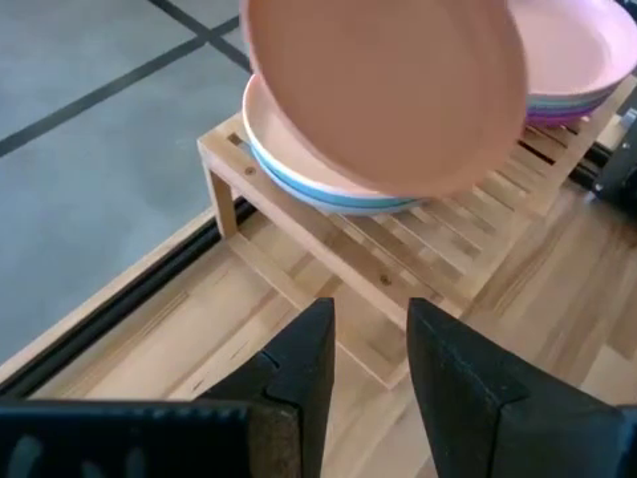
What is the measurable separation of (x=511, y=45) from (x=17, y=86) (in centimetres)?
211.4

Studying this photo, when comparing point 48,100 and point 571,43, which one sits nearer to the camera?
point 571,43

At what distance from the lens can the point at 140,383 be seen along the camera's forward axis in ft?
1.387

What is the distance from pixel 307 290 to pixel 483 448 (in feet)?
1.385

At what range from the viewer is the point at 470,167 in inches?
10.61

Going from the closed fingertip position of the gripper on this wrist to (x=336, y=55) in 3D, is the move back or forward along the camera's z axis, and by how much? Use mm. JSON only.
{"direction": "forward", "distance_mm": 145}

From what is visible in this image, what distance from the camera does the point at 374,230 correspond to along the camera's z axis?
329 millimetres

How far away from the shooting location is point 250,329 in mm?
457

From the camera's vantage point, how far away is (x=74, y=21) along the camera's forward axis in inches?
80.90

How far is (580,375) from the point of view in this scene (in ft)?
1.477

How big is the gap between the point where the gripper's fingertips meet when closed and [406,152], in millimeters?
170

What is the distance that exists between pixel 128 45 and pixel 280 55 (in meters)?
2.098

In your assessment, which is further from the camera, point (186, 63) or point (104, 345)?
point (186, 63)

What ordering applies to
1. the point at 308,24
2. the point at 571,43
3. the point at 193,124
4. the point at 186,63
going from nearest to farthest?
the point at 308,24 < the point at 571,43 < the point at 193,124 < the point at 186,63

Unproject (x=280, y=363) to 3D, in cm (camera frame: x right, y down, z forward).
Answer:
(-0.6, 2.0, 6.9)

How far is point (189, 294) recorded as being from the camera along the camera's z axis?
473 mm

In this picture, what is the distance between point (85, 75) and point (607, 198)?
2.014 m

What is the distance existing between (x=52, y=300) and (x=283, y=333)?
1.499 metres

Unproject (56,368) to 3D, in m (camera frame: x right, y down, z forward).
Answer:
(-0.252, 0.125, 0.420)

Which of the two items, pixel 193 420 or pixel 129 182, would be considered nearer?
pixel 193 420

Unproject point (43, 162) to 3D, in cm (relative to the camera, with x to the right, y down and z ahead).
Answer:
(-101.2, -28.1, 161.6)

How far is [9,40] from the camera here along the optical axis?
1.960m

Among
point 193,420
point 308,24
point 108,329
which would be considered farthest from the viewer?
point 108,329

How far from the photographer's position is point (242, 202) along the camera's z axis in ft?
1.725

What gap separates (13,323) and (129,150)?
0.717 m

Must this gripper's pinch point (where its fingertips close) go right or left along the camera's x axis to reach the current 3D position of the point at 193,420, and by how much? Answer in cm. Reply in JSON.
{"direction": "left", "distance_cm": 2.5}

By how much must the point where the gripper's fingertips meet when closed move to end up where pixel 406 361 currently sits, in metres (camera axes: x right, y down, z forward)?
(0.076, 0.106, 0.327)
